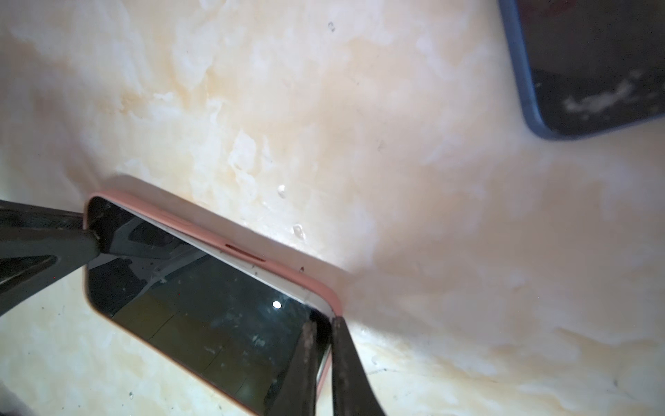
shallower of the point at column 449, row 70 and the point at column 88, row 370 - The point at column 449, row 70
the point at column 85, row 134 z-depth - 138 millimeters
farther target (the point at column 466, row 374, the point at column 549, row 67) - The point at column 466, row 374
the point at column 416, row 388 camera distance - 104 millimeters
